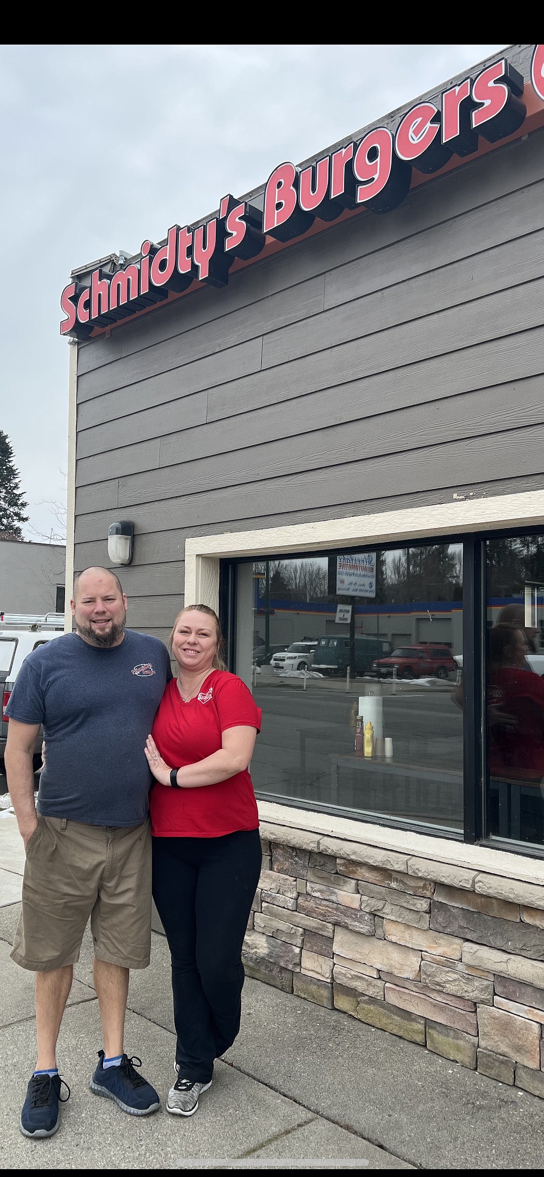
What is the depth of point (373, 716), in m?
3.584
